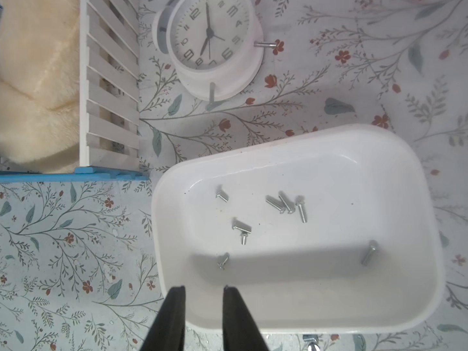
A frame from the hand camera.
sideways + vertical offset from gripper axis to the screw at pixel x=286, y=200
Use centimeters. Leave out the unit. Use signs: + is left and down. [-9.8, 5.1]
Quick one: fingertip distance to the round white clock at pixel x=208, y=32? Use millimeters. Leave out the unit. 253
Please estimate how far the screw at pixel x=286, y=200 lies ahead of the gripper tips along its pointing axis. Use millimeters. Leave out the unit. 159
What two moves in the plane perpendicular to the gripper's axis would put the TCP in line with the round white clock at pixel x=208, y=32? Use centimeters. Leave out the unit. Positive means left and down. [-0.5, -11.5]
